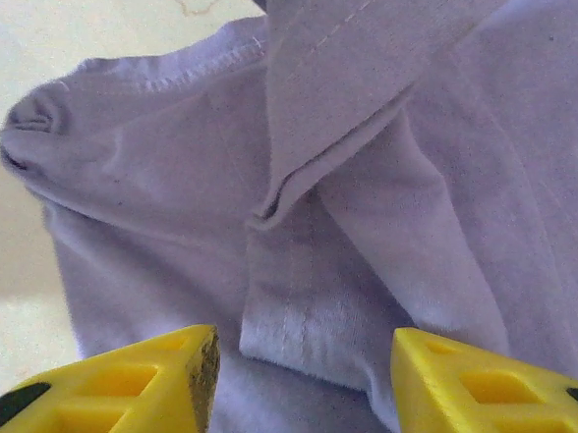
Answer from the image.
gripper-frame vertical shift to the cloth located at (x=444, y=202)	Up 0.026 m.
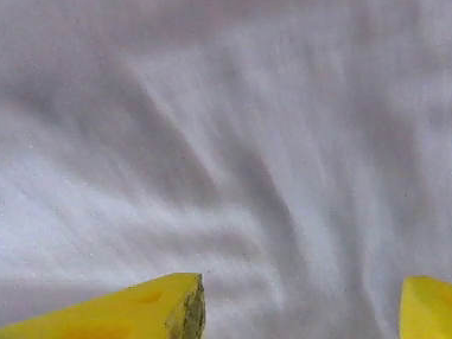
gripper-frame vertical shift to the cloth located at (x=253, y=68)	Up 0.029 m.
